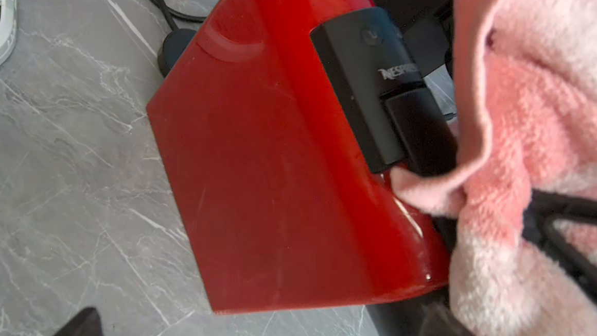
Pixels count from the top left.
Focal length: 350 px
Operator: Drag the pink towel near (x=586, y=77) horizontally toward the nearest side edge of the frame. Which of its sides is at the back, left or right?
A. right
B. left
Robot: B.
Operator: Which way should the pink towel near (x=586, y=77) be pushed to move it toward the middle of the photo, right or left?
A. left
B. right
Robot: A.
